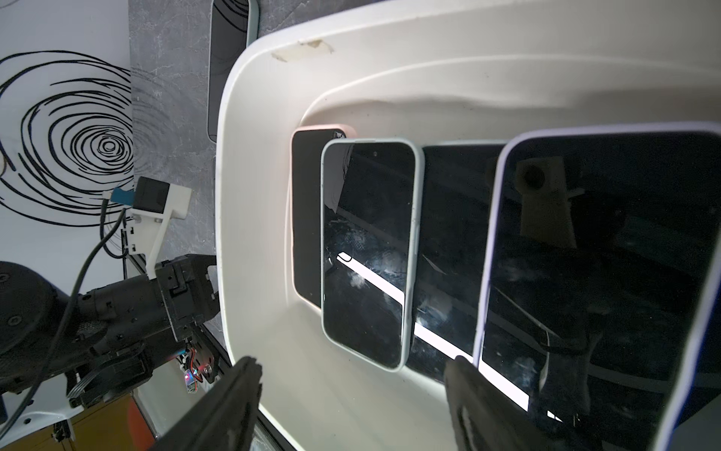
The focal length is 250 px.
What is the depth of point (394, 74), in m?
0.162
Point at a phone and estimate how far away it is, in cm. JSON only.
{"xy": [371, 171], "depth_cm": 16.3}
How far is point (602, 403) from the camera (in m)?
0.120
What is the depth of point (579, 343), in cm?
12.0
